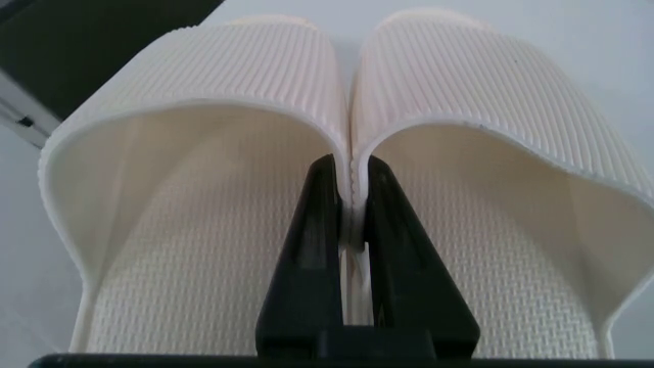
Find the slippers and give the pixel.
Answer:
(204, 152)

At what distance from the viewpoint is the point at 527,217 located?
0.483 feet

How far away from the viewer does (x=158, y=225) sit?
15.3cm

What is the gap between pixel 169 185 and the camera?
16.4cm

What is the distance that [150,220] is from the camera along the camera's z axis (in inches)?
6.05

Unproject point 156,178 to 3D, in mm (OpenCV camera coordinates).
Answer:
(-83, -2, 163)

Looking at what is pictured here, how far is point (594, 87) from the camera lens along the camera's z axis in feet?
0.986

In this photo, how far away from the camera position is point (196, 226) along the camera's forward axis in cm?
15.5

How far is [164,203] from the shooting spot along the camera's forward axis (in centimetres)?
16.0

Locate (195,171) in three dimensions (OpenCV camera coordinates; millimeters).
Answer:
(-64, -6, 164)

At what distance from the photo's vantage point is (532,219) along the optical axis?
5.76 inches
